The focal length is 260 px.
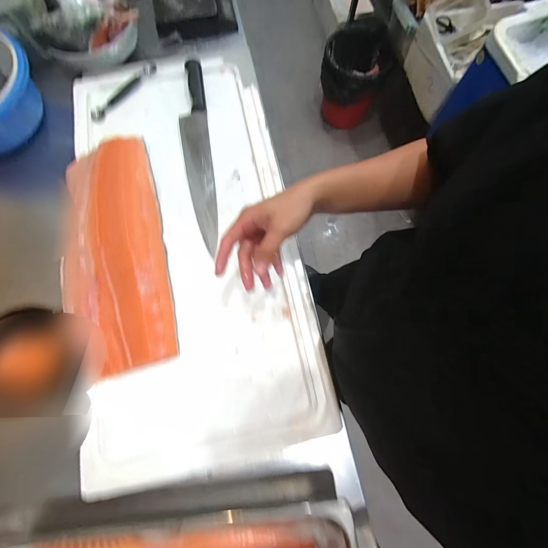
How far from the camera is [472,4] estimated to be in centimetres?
101.8

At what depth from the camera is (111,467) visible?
0.382 meters

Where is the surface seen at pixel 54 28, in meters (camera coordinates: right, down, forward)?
(-0.457, -0.513, 0.552)

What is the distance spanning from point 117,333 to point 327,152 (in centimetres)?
162.0

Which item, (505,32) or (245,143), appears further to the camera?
(505,32)

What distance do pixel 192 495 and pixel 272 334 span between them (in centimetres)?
29.4

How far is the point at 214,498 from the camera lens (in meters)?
0.426

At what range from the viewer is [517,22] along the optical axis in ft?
2.351

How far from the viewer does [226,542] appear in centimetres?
36.1

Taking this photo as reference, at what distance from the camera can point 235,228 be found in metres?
0.324

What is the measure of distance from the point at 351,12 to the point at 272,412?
7.007ft

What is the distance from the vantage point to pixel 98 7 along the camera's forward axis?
604mm

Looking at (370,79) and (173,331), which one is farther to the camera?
(370,79)

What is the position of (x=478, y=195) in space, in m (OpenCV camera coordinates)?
(0.228, -0.088, 0.295)

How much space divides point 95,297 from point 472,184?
0.531m

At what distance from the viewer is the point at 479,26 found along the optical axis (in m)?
0.975

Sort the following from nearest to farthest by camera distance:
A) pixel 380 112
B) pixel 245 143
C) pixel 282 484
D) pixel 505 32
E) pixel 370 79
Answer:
pixel 282 484
pixel 245 143
pixel 505 32
pixel 370 79
pixel 380 112

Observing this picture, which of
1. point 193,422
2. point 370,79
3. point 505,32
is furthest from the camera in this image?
point 370,79

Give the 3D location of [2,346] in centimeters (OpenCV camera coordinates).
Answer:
(-39.8, 10.6, 38.8)

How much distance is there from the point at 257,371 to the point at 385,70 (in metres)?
1.636

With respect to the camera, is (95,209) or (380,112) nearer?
(95,209)

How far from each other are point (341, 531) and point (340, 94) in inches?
67.94

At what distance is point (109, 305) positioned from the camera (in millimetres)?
409
